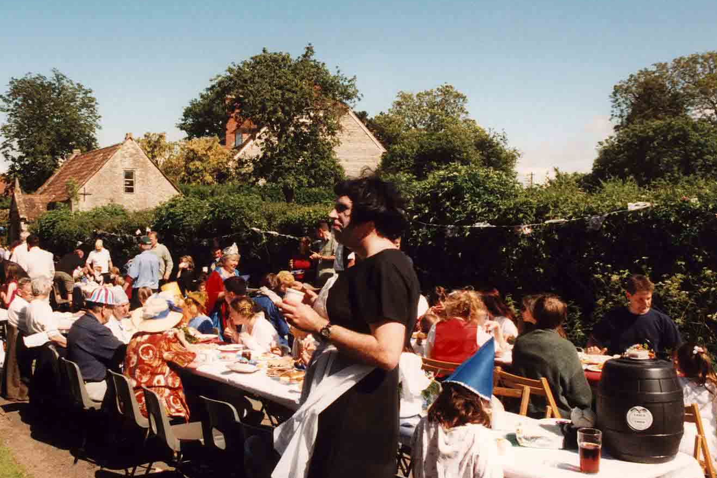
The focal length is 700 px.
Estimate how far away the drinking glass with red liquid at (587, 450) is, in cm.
331.2
